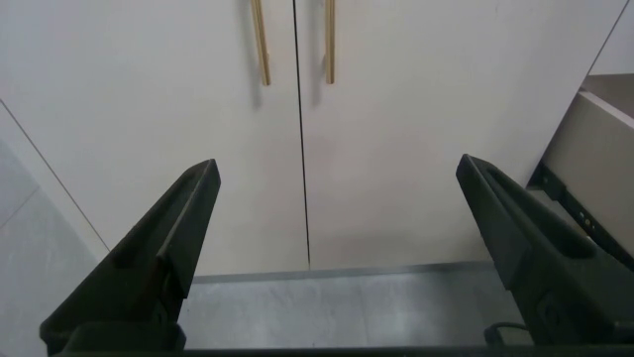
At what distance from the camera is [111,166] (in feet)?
1.481

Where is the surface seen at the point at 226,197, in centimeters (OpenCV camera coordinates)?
(-13.7, 2.5, 50.2)

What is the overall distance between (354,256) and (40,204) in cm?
51.3

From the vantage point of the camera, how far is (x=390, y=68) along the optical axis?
38.0cm

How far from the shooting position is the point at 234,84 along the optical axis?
382mm

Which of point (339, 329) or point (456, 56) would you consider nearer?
point (456, 56)

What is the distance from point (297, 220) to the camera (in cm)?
54.5

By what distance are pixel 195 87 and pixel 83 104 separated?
0.142 meters

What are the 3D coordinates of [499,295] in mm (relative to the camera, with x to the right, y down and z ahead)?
(422, 258, 723)

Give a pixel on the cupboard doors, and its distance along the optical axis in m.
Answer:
(396, 149), 0.458 m

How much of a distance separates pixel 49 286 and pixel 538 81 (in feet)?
2.358

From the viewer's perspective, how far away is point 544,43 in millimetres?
370

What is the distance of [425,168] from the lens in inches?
19.12

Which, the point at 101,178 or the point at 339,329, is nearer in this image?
the point at 101,178

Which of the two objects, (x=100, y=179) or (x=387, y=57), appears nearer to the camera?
(x=387, y=57)

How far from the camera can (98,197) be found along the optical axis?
0.487m

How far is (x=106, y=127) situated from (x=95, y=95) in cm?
4.4

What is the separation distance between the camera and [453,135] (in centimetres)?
44.9
